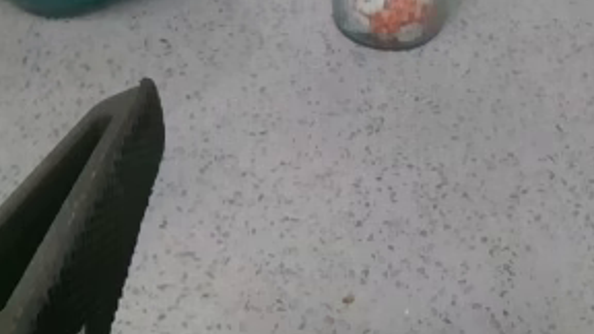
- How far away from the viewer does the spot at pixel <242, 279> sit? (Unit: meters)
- I'd say 0.306 m.
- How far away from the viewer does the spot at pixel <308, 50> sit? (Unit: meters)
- I'd say 0.412 m.
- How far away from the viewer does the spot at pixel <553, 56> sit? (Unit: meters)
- I'd say 0.407 m.
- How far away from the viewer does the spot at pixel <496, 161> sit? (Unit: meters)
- I'd say 0.350 m.
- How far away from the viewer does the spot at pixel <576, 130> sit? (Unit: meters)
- I'd say 0.364 m.
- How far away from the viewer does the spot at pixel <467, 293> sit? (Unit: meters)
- I'd say 0.299 m.
